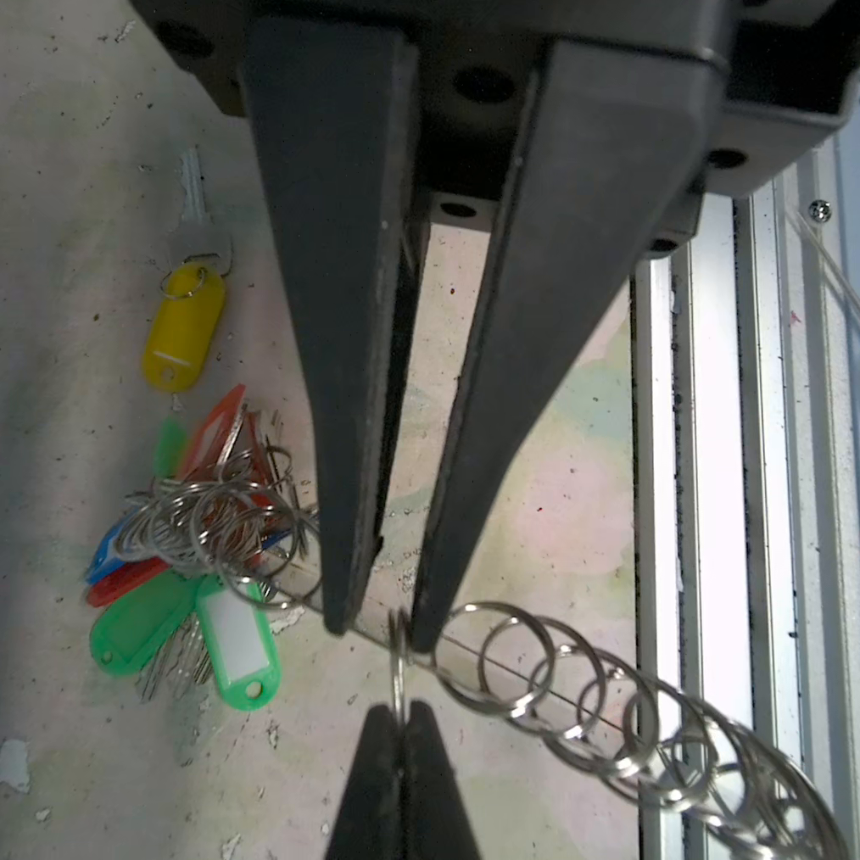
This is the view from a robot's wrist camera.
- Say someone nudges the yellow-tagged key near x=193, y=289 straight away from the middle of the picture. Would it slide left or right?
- Left
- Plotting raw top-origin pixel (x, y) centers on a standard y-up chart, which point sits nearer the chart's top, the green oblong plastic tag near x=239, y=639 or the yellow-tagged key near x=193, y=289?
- The green oblong plastic tag
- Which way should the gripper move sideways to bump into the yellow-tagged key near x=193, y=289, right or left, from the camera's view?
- Left
